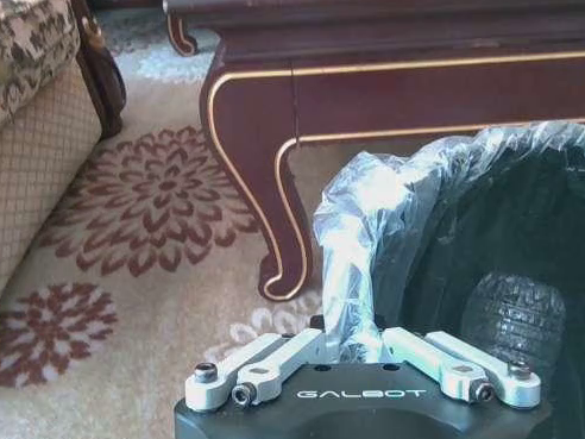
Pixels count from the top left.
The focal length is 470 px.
Depth of the spot at x=206, y=101 from the viewer?
1. 11.0 in 2. 23.6 in 3. 50.3 in
-> 2
If I'm looking through this camera, how far away is the spot at x=118, y=318?
1. 61.8 in 2. 33.0 in 3. 17.6 in
-> 2
Estimate depth: the curved leg at x=262, y=175.
1. 68.3 in 2. 110.1 in 3. 26.3 in 4. 42.4 in
-> 3
How far is it from the spot at x=86, y=174 over to the curved leg at x=262, y=175?
1. 28.9 in 2. 17.2 in 3. 10.3 in 4. 48.6 in
-> 1
Has the spot at x=159, y=143 got more than 30 in of space between it and the camera?
1. Yes 2. No
-> 1
